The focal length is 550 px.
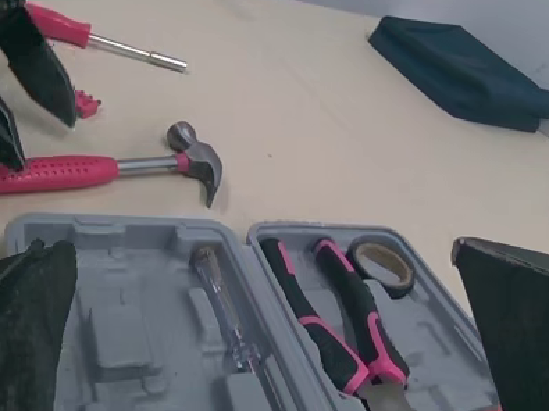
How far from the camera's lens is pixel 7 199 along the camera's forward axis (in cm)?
27.9

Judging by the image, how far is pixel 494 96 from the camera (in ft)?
2.176

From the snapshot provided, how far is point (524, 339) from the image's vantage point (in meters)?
0.082

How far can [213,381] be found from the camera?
0.757 feet

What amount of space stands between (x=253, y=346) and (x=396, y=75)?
0.551 metres

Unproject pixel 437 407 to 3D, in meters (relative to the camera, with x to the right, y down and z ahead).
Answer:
(0.077, 0.096, 0.266)

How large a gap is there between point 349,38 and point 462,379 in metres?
0.584

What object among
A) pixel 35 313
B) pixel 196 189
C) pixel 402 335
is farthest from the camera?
pixel 196 189

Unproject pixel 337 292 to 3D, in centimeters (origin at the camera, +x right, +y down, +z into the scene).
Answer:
(3.4, 4.8, 30.5)

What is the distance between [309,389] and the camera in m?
0.233

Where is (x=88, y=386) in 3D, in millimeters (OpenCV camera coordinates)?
(-72, 70, 205)

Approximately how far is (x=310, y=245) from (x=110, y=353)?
15.2 centimetres

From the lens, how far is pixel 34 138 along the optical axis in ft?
1.072

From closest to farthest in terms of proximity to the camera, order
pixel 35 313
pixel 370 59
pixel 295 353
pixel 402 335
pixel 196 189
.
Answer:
1. pixel 35 313
2. pixel 295 353
3. pixel 402 335
4. pixel 196 189
5. pixel 370 59

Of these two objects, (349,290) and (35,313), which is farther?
(349,290)

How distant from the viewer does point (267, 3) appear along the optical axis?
0.768 meters

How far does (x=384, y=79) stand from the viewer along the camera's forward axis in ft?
2.250

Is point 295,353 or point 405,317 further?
point 405,317

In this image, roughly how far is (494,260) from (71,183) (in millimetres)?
257

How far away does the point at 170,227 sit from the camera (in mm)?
280

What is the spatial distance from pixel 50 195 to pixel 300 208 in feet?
0.540

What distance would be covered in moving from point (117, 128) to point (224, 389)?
215 mm

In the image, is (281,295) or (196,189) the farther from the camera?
(196,189)
